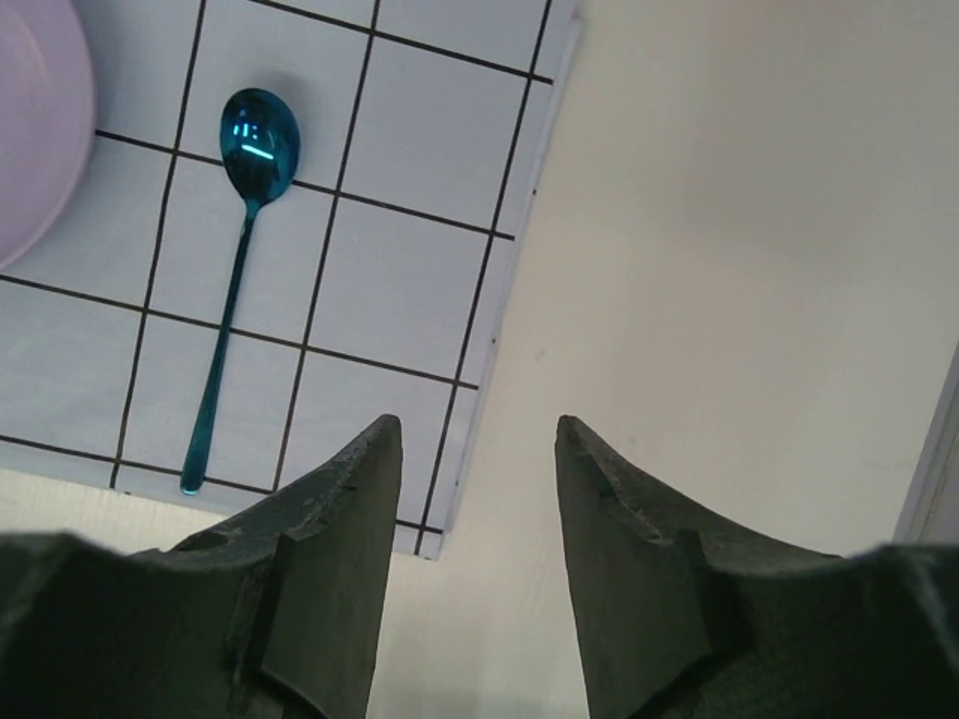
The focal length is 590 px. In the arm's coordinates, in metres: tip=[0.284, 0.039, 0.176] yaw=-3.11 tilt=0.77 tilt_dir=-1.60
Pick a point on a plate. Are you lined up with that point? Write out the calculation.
Plate: pixel (45, 56)
Spot straight below the gripper: (460, 352)
Gap right in the image: about -0.196 m
Gap up in the image: about 0.144 m
Image right, in the arm's axes = (cos(yaw), sin(yaw)) = (cos(-3.11), sin(-3.11)) = (-1.000, -0.032)
Image up, in the arm's axes = (-sin(yaw), cos(yaw)) = (0.032, -1.000)
Move = gap right * image right + gap up * image up = -0.196 * (-1.000, -0.032) + 0.144 * (0.032, -1.000) = (0.201, -0.138) m
New position = tip + move = (0.284, 0.039) + (0.201, -0.138) = (0.485, -0.099) m
Distance to move = sqrt(0.201^2 + (-0.138)^2) = 0.244 m
Lined up (within 0.02 m)? 0.244 >= 0.02, so no
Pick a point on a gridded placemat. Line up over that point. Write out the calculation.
Gridded placemat: pixel (375, 291)
Spot straight below the gripper: (460, 352)
Gap right in the image: about -0.045 m
Gap up in the image: about 0.032 m
Image right, in the arm's axes = (cos(yaw), sin(yaw)) = (cos(-3.11), sin(-3.11)) = (-1.000, -0.032)
Image up, in the arm's axes = (-sin(yaw), cos(yaw)) = (0.032, -1.000)
Move = gap right * image right + gap up * image up = -0.045 * (-1.000, -0.032) + 0.032 * (0.032, -1.000) = (0.046, -0.031) m
New position = tip + move = (0.284, 0.039) + (0.046, -0.031) = (0.330, 0.008) m
Distance to move = sqrt(0.046^2 + (-0.031)^2) = 0.055 m
Lined up before the move (within 0.02 m)? 0.055 >= 0.02, so no
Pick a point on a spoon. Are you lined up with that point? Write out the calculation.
Spoon: pixel (258, 123)
Spot straight below the gripper: (460, 352)
Gap right in the image: about -0.093 m
Gap up in the image: about 0.110 m
Image right, in the arm's axes = (cos(yaw), sin(yaw)) = (cos(-3.11), sin(-3.11)) = (-1.000, -0.032)
Image up, in the arm's axes = (-sin(yaw), cos(yaw)) = (0.032, -1.000)
Move = gap right * image right + gap up * image up = -0.093 * (-1.000, -0.032) + 0.110 * (0.032, -1.000) = (0.097, -0.107) m
New position = tip + move = (0.284, 0.039) + (0.097, -0.107) = (0.381, -0.068) m
Distance to move = sqrt(0.097^2 + (-0.107)^2) = 0.144 m
Lined up (within 0.02 m)? 0.144 >= 0.02, so no
